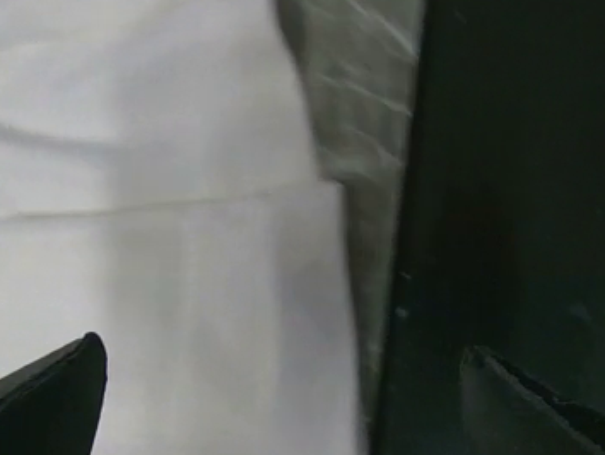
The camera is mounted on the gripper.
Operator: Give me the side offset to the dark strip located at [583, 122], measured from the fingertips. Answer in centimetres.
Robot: Right by 9.7 centimetres
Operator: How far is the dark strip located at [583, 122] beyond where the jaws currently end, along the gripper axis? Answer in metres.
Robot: About 0.101 metres
